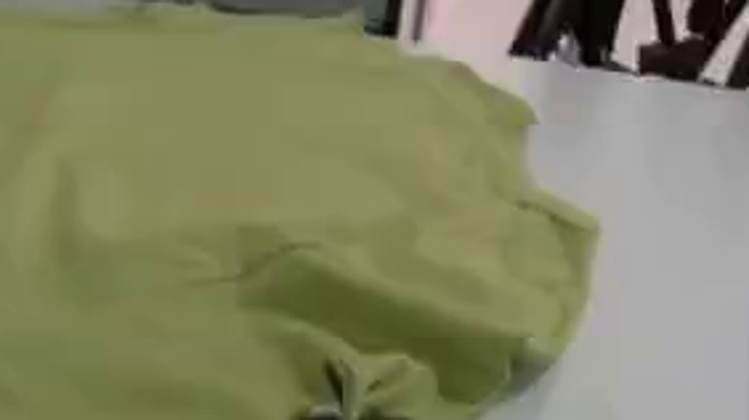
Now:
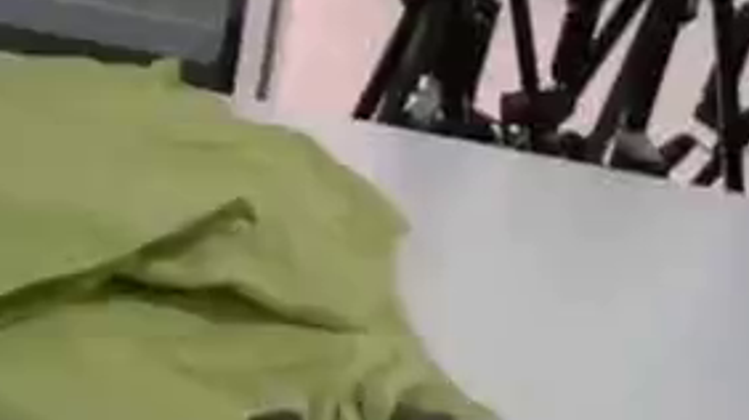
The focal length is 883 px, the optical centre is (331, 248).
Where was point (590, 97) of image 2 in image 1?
[726, 46]
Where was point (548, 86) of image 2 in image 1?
[684, 37]
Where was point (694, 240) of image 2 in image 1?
out of view
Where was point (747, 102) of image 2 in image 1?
out of view
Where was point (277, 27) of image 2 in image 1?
out of view
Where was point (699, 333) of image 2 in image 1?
out of view
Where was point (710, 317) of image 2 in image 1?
out of view
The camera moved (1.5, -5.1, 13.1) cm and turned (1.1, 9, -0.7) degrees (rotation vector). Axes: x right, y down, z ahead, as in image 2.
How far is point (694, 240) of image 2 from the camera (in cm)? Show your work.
In image 1: out of view, so can't triangulate
Estimated depth ≈ 43.6 cm
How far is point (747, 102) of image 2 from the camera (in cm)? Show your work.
In image 1: out of view, so can't triangulate
Estimated depth ≈ 124.5 cm
